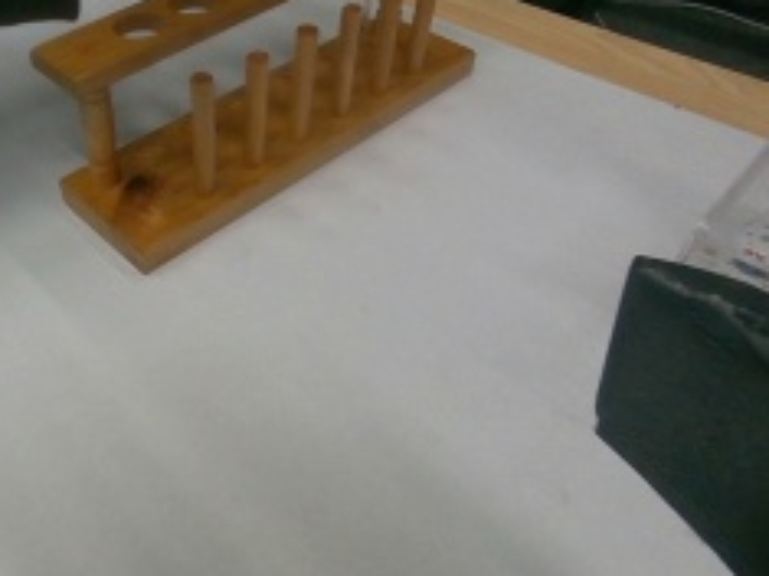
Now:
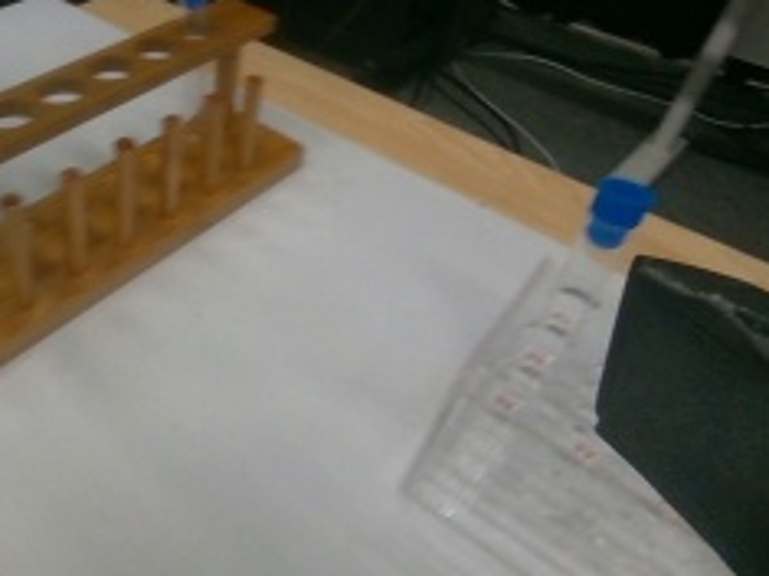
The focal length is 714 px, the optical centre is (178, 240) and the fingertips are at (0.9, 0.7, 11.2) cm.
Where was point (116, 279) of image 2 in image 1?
[291, 175]
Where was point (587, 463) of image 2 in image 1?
out of view
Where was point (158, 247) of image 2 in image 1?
[331, 145]
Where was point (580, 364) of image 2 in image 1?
out of view
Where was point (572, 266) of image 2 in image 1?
out of view
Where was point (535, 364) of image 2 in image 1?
out of view
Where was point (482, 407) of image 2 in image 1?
[727, 258]
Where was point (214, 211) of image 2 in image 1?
[385, 113]
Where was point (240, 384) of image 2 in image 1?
[427, 272]
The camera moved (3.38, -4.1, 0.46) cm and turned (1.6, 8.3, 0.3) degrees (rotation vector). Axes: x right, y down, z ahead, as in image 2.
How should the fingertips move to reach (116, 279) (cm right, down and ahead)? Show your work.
In image 1: (291, 175)
Lens distortion: small
Without the rotation = (291, 175) rotated by (-1.6, -8.3, -0.3) degrees = (186, 195)
Parallax in y = 195 - 279 = -84 px
Pixels from centre = 195 - 240 = -45 px
Depth = (focal length * move down - pixels from centre * move ahead) / parallax = (714 * (-4.1) - (-45) * 0.46) / (-84) = (-2927.4 - (-20.7)) / (-84) = -2906.7 / (-84) = 34.6 cm
Right of the camera = (x - centre x) * depth / focal length = (116 - 178) * 34.6 / 714 = -3.0 cm
Down from the camera = (y - centre y) * depth / focal length = (279 - 240) * 34.6 / 714 = 1.9 cm
Offset = (right, down, depth) - fingertips = (-3.0, 1.9, 34.6) - (0.9, 0.7, 11.2) = (-3.9, 1.2, 23.4) cm
Between the fingers? no
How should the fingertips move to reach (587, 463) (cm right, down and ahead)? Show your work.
In image 1: out of view, so can't triangulate
Depth ≈ 20.8 cm
Right of the camera = (x - centre x) * depth / focal length = (587 - 178) * 20.8 / 714 = 11.9 cm
Down from the camera = (y - centre y) * depth / focal length = (463 - 240) * 20.8 / 714 = 6.5 cm
Offset = (right, down, depth) - fingertips = (11.9, 6.5, 20.8) - (0.9, 0.7, 11.2) = (11.0, 5.8, 9.6) cm
Between the fingers? no
